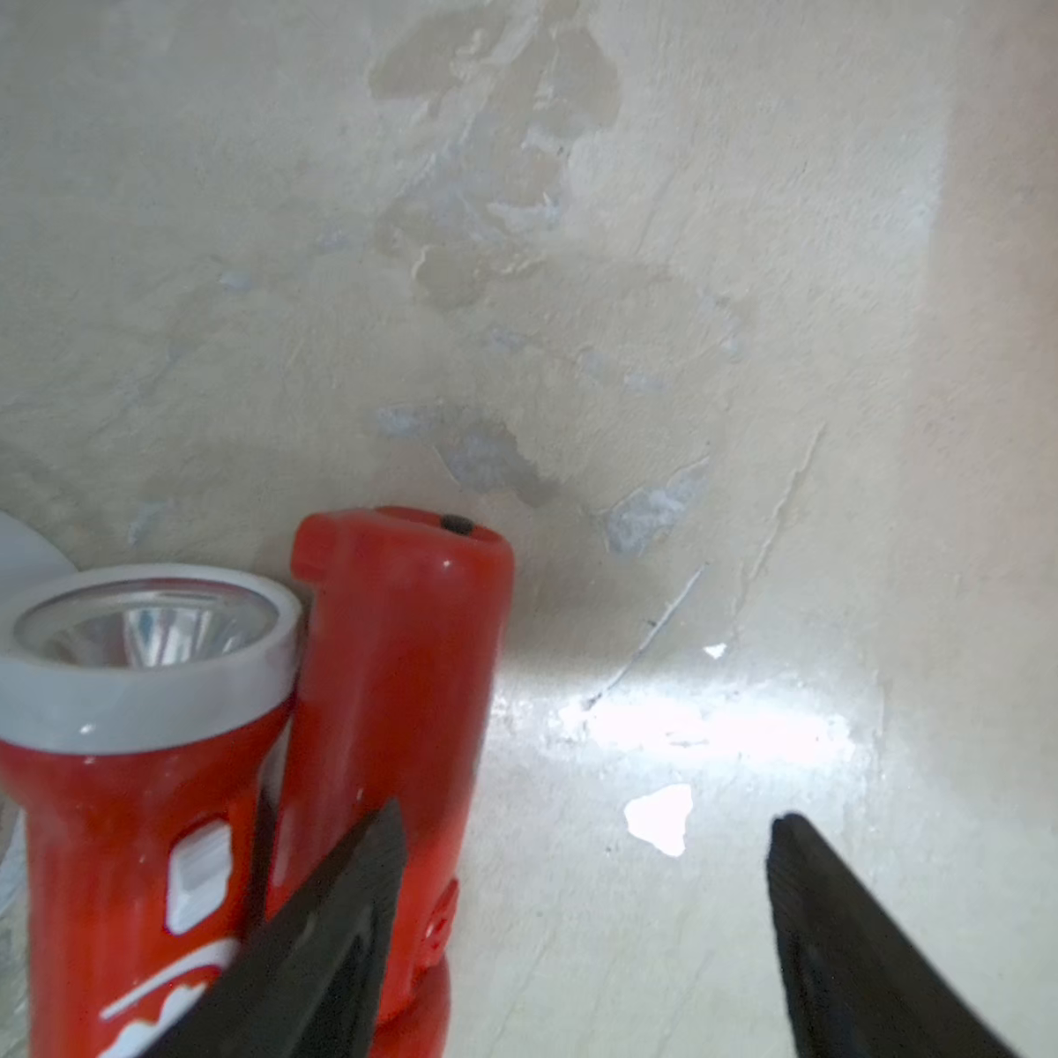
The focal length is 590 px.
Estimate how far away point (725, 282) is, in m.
0.125
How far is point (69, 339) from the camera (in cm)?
12.1
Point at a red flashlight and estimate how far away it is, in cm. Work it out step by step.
Pixel: (408, 575)
Edges: (286, 767), (470, 794)
Size in the image = sqrt((470 - 286)^2 + (794 - 767)^2) = 186 px
Actual size ≈ 3.3 cm
Distance from the camera = focal length * actual size / size in the image = 590 * 3.3 / 186 = 10.5 cm
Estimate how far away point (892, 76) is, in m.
0.120
